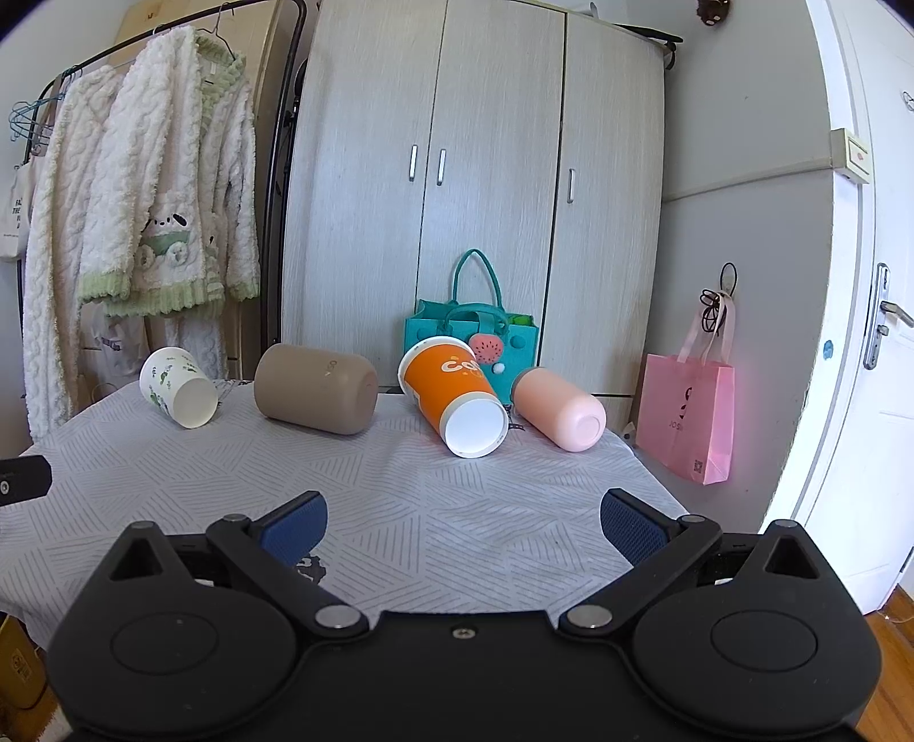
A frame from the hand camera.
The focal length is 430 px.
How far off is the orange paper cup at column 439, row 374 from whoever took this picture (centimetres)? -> 39.6 cm
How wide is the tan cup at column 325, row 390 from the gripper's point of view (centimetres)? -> 7.1 cm
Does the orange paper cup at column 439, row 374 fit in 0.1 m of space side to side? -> yes
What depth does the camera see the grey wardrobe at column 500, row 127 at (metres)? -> 0.946 m
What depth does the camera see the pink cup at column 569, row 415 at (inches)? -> 15.1 in
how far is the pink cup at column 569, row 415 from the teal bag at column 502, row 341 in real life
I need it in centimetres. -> 54.5 cm
